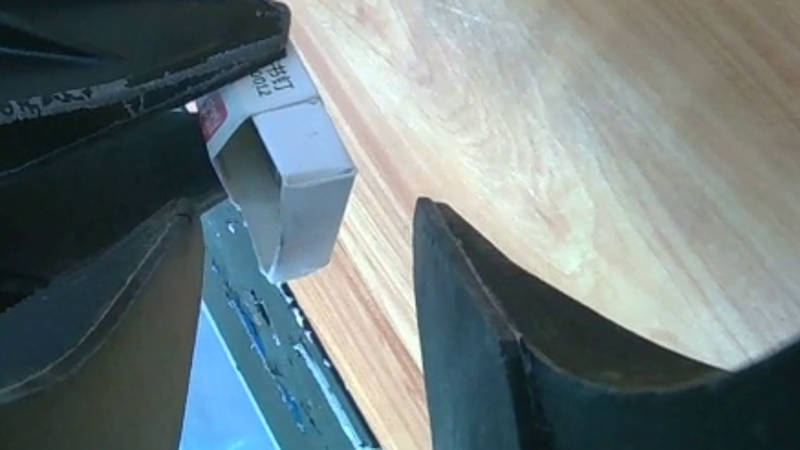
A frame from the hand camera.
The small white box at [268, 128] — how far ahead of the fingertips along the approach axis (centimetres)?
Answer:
0.9 cm.
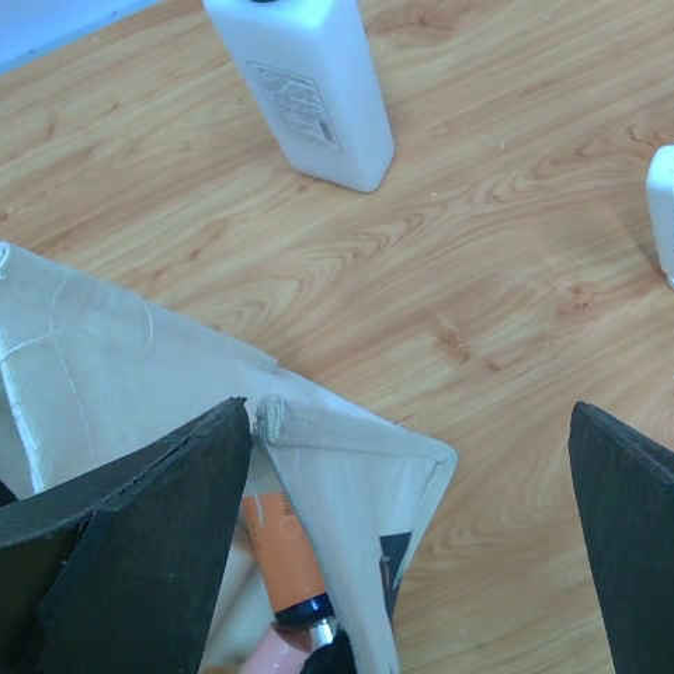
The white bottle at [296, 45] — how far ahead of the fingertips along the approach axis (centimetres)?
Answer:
24.6 cm.
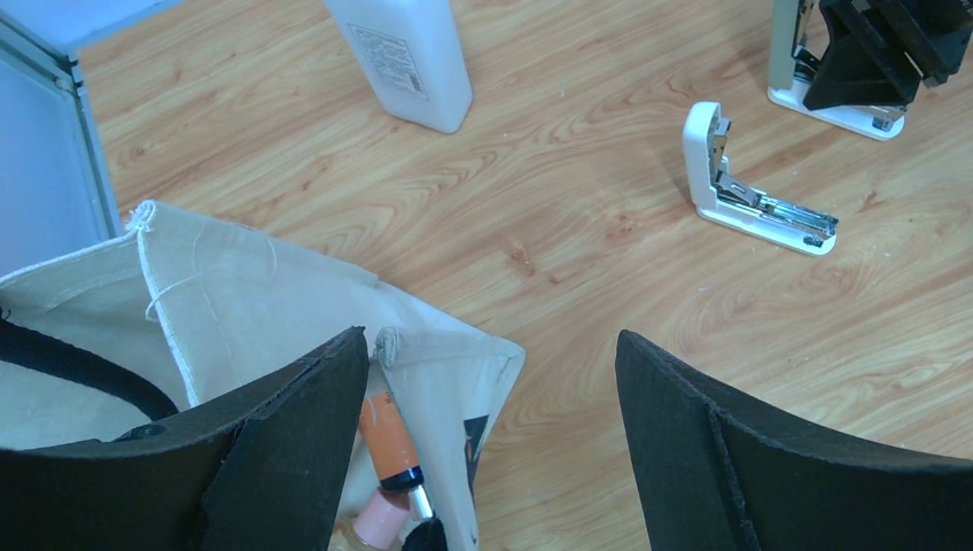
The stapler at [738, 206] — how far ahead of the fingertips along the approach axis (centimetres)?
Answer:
20.0 cm.
